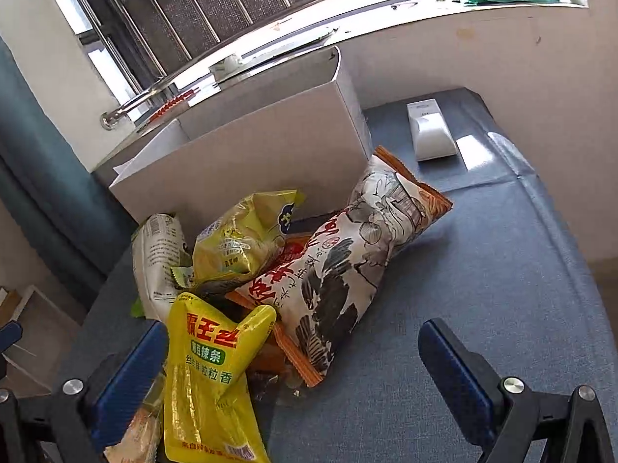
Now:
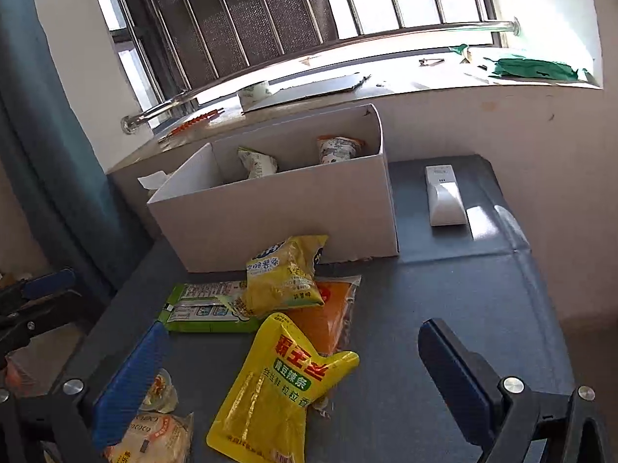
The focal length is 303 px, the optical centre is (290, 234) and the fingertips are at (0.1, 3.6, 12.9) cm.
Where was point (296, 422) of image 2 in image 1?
[239, 407]
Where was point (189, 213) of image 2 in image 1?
[148, 187]
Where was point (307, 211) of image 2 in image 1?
[272, 163]
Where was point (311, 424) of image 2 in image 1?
[282, 406]
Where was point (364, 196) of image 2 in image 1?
[328, 130]
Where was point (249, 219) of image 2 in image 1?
[208, 183]
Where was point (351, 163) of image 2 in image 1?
[305, 95]
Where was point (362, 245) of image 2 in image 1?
[338, 192]
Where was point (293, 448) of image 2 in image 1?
[245, 436]
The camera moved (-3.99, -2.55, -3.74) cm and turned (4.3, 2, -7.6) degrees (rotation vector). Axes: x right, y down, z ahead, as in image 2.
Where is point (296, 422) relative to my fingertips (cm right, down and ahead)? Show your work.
In image 1: (239, 407)
Lens distortion: too large to triangulate
Depth by eye: about 18.3 cm
Right of the camera: about 0.4 cm
Down from the camera: about 13.2 cm
From the fingertips = (right, down, depth) - fingertips = (0.4, 13.2, 18.3) - (0.1, 3.6, 12.9) = (0.3, 9.6, 5.4) cm
Between the fingers? no
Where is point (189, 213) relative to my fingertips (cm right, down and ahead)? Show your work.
In image 1: (148, 187)
Lens distortion: too large to triangulate
Depth by eye: about 33.9 cm
Right of the camera: about -11.7 cm
Down from the camera: about -2.5 cm
From the fingertips = (right, down, depth) - fingertips = (-11.7, -2.5, 33.9) - (0.1, 3.6, 12.9) = (-11.8, -6.1, 21.0) cm
Between the fingers? no
